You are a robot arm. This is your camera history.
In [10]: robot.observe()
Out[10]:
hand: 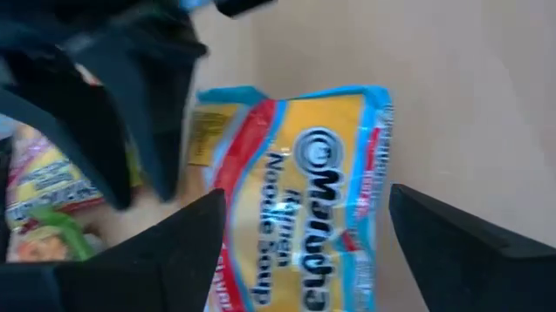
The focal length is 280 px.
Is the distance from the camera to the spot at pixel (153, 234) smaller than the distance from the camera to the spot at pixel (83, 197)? yes
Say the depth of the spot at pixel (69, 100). 134 mm
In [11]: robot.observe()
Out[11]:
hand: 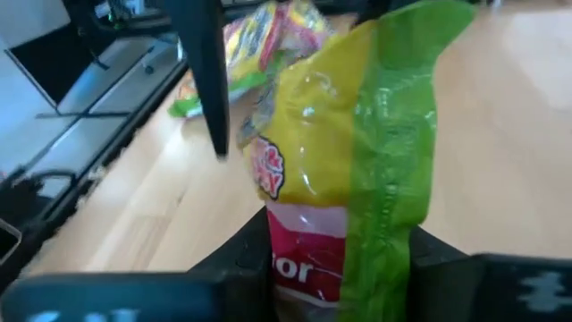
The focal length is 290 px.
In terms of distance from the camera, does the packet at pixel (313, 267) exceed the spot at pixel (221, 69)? no
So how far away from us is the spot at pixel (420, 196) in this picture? 64 mm
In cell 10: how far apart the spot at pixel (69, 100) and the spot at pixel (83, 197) 104 mm
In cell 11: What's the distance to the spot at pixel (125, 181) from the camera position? 254 mm
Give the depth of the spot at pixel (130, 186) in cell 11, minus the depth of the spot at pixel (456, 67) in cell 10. 94 mm
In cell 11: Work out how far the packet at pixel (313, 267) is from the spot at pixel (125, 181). 236 mm
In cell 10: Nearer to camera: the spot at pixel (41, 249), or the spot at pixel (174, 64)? the spot at pixel (174, 64)
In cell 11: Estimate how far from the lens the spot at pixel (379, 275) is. 65 mm
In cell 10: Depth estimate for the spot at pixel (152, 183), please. 134 mm
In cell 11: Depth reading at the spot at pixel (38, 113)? 2114 mm
